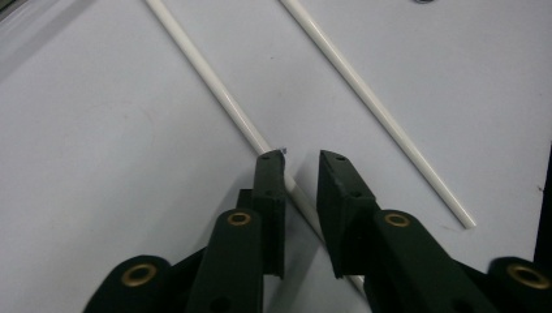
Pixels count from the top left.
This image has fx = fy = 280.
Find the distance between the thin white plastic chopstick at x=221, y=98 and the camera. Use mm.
132 millimeters

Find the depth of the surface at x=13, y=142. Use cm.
12.1 centimeters

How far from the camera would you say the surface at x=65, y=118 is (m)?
0.126 meters

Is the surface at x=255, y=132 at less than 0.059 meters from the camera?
nope

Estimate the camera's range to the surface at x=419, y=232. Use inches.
2.5 inches

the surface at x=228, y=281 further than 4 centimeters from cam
yep

